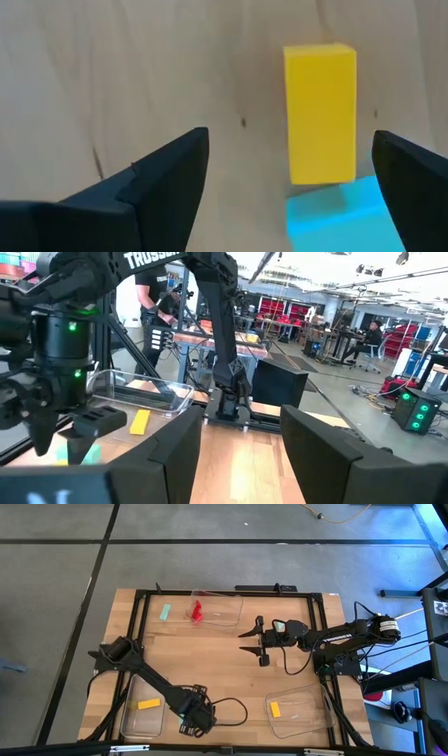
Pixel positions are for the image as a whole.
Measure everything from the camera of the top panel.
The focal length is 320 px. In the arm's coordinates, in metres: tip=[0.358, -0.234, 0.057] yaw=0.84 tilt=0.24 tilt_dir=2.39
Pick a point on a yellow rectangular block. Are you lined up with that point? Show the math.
Yellow rectangular block: pixel (320, 110)
Spot straight below the gripper: (277, 110)
Gap right in the picture ≈ 0.017 m
Gap up in the picture ≈ 0.006 m
Picture right, in the arm's axes = (cos(yaw), sin(yaw)) = (cos(0.84), sin(0.84)) = (0.667, 0.745)
Picture up, in the arm's axes = (-sin(yaw), cos(yaw)) = (-0.745, 0.667)
Move = gap right × picture right + gap up × picture up = 0.017 × (0.667, 0.745) + 0.006 × (-0.745, 0.667) = (0.007, 0.017) m
Goal = tip + move = (0.358, -0.234) + (0.007, 0.017) = (0.365, -0.217) m
Distance to move = √(0.007² + 0.017²) = 0.018 m
Lined up (within 0.02 m)? 0.018 < 0.02, so yes
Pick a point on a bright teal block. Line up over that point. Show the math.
Bright teal block: pixel (346, 222)
Spot straight below the gripper: (277, 110)
Gap right in the picture ≈ 0.034 m
Gap up in the picture ≈ -0.053 m
Picture right, in the arm's axes = (cos(yaw), sin(yaw)) = (cos(0.84), sin(0.84)) = (0.667, 0.745)
Picture up, in the arm's axes = (-sin(yaw), cos(yaw)) = (-0.745, 0.667)
Move = gap right × picture right + gap up × picture up = 0.034 × (0.667, 0.745) + (-0.053) × (-0.745, 0.667) = (0.062, -0.010) m
Goal = tip + move = (0.358, -0.234) + (0.062, -0.010) = (0.420, -0.244) m
Distance to move = √(0.062² + (-0.010)²) = 0.063 m
Already lined up (within 0.02 m)? 0.063 ≥ 0.02, so no
